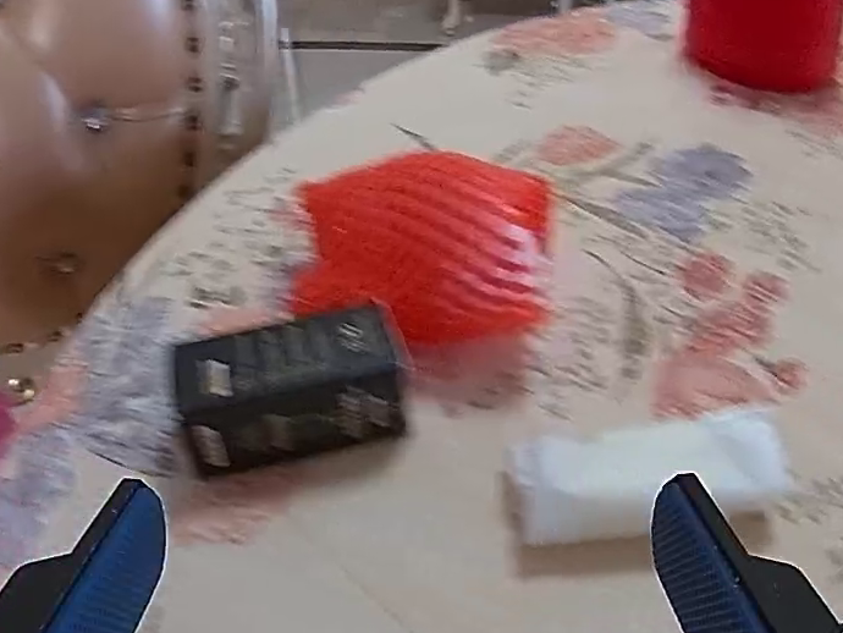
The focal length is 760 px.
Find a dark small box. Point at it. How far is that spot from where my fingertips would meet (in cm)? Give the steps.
Where the fingertips would meet: pixel (416, 506), depth ≈ 12.9 cm
Dark small box: pixel (307, 386), depth ≈ 25.8 cm
Forward = object depth - fingertip depth = 25.8 - 12.9 = 12.9 cm
Right of the fingertips ≈ -3.7 cm
Down from the fingertips ≈ -0.6 cm
Total distance = √(forward² + right² + down²) = √(12.9² + (-3.7)² + (-0.6)²) = 13.4 cm
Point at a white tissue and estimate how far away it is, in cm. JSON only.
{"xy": [599, 485], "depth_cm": 23.6}
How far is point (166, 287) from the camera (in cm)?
36.9
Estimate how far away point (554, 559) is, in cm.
24.2
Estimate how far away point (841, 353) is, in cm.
30.8
